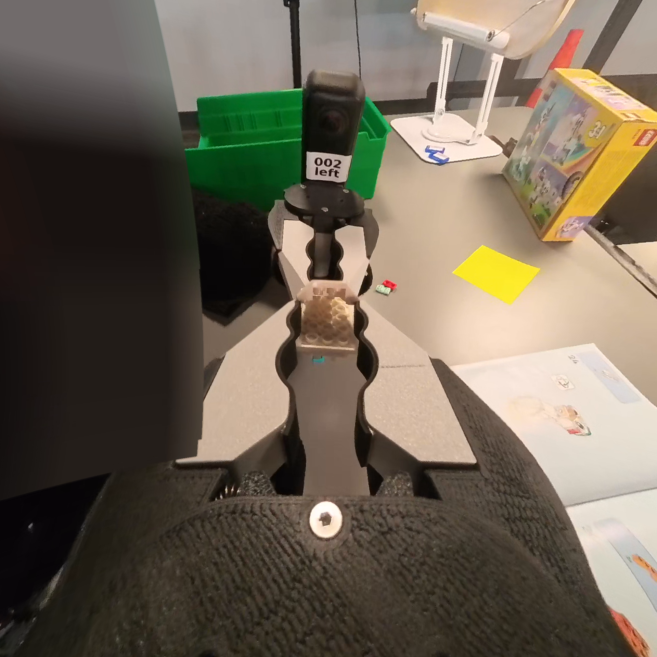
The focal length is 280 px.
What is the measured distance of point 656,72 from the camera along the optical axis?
8.400 feet

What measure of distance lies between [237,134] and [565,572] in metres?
0.654

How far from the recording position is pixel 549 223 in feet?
1.217

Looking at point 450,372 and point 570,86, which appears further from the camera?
point 570,86

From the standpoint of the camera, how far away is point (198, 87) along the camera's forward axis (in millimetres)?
2274

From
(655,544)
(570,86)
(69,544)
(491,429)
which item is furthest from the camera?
(570,86)

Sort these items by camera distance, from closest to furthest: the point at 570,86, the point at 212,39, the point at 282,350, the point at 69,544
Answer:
the point at 282,350 → the point at 69,544 → the point at 570,86 → the point at 212,39

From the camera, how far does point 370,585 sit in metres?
0.043

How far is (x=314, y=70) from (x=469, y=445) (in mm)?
250

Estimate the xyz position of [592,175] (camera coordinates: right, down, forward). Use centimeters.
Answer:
(30.3, -17.6, 31.6)

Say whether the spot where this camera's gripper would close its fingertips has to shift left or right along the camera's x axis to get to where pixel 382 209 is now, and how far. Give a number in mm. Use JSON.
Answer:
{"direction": "right", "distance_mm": 87}

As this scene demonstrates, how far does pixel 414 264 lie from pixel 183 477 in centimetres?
36.0

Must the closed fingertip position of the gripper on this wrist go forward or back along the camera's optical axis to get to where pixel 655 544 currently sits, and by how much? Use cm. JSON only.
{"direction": "forward", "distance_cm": 3.2}

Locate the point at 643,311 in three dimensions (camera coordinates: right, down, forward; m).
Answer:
(0.358, -0.019, 0.313)

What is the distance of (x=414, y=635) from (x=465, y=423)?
45mm

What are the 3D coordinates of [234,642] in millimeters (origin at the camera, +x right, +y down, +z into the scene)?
(-13, 43, 38)

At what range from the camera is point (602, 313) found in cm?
31.3

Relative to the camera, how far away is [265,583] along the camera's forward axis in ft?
0.140

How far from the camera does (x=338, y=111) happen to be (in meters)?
0.201

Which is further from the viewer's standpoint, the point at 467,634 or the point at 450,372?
the point at 450,372

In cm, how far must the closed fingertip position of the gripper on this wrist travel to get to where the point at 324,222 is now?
11.7

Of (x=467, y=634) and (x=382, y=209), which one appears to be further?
(x=382, y=209)

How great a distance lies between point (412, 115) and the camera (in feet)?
2.189

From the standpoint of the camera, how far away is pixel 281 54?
7.136ft

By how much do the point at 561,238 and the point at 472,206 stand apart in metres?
0.130

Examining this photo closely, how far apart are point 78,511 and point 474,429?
34.1cm

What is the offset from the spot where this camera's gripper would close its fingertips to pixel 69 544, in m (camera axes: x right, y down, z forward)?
(-0.226, 0.203, 0.088)
